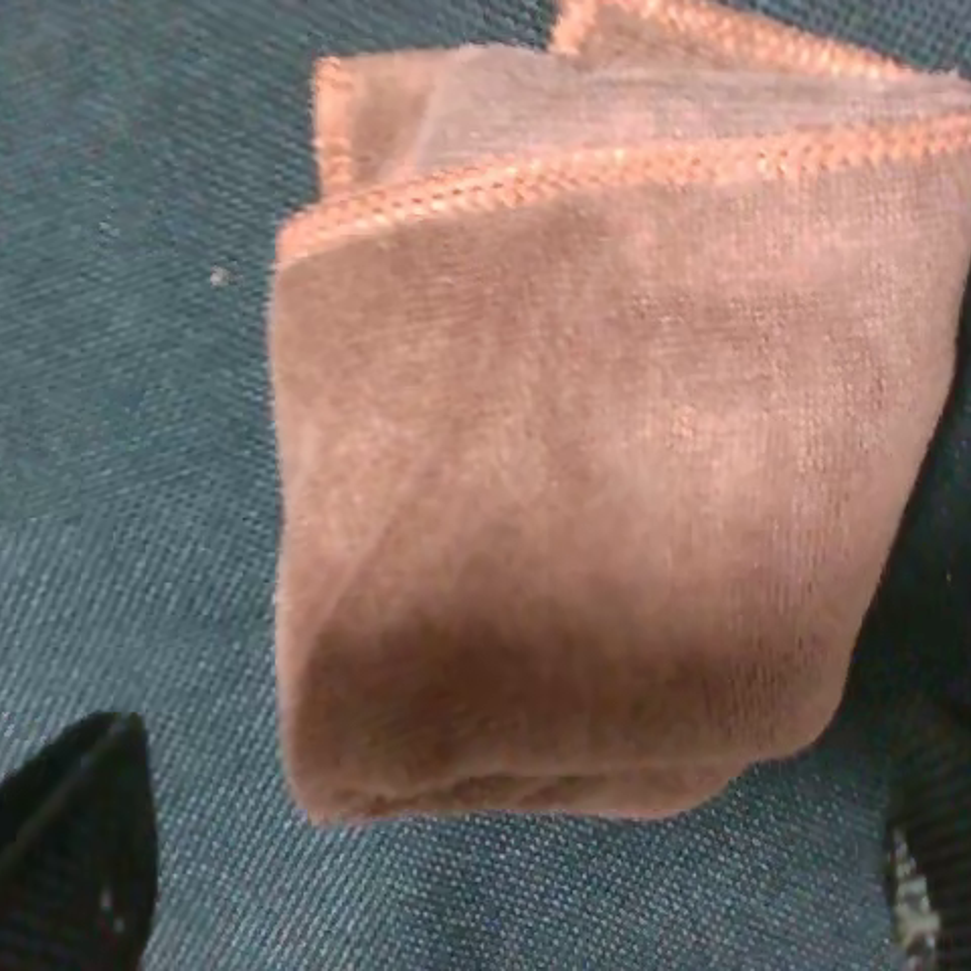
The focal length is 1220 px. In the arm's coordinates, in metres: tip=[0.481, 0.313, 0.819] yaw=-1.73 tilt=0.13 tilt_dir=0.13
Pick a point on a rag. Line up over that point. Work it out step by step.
Rag: at (613, 446)
Where the gripper would land: (517, 657)
Error right in the picture ≈ 0.012 m
Error up in the picture ≈ 0.025 m
Picture right, in the arm's axes = (cos(yaw), sin(yaw)) = (cos(-1.73), sin(-1.73)) = (-0.159, -0.987)
Picture up, in the arm's axes = (-sin(yaw), cos(yaw)) = (0.987, -0.159)
Move = error right * picture right + error up * picture up = 0.012 * (-0.159, -0.987) + 0.025 * (0.987, -0.159) = (0.023, -0.016) m
Goal = tip + move = (0.481, 0.313) + (0.023, -0.016) = (0.504, 0.297) m
Distance to move = sqrt(0.023^2 + (-0.016)^2) = 0.028 m
Lined up before the move (within 0.02 m)? 0.028 >= 0.02, so no
